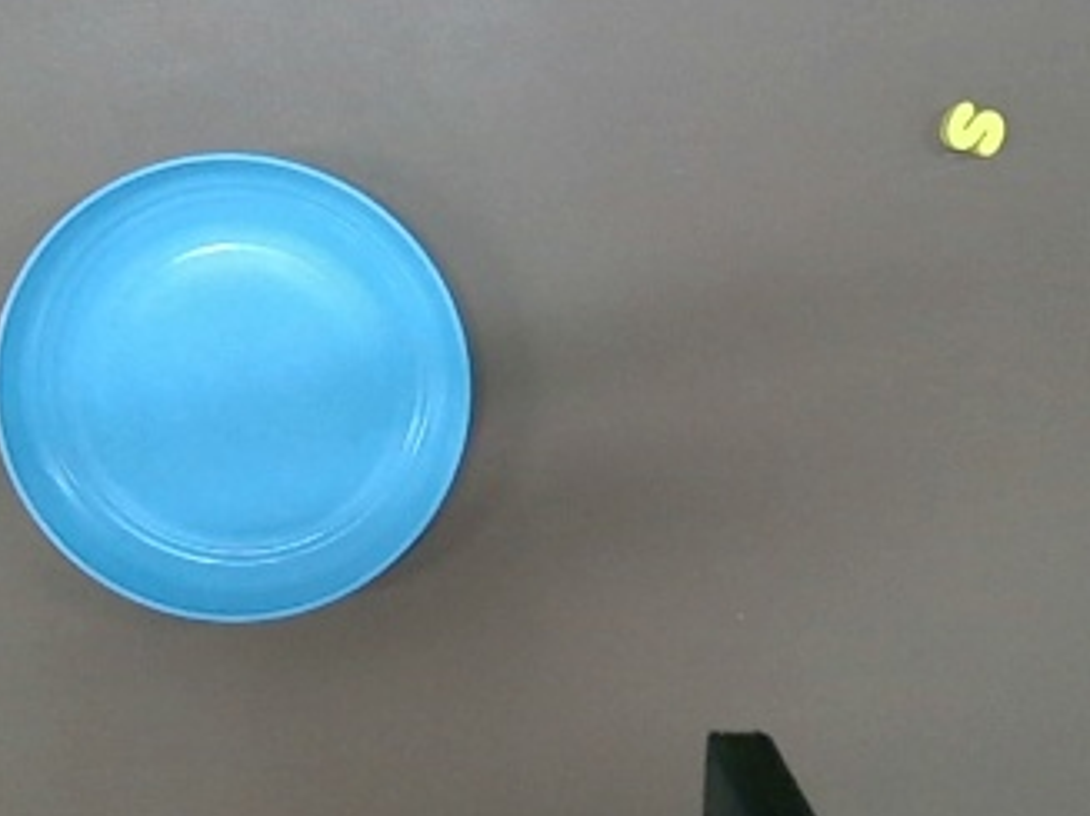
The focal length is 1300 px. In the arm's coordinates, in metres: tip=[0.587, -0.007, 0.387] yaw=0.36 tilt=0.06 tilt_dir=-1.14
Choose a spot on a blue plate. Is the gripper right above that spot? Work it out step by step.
Blue plate: pixel (235, 391)
Where the gripper would land: (382, 287)
Error right in the picture ≈ -0.063 m
Error up in the picture ≈ -0.043 m
Picture right, in the arm's axes = (cos(yaw), sin(yaw)) = (cos(0.36), sin(0.36)) = (0.936, 0.352)
Picture up, in the arm's axes = (-sin(yaw), cos(yaw)) = (-0.352, 0.936)
Move = error right × picture right + error up × picture up = -0.063 × (0.936, 0.352) + (-0.043) × (-0.352, 0.936) = (-0.044, -0.062) m
New position = tip + move = (0.587, -0.007) + (-0.044, -0.062) = (0.543, -0.069) m
Distance to move = √((-0.044)² + (-0.062)²) = 0.076 m
Lined up (within 0.02 m)? 0.076 ≥ 0.02, so no
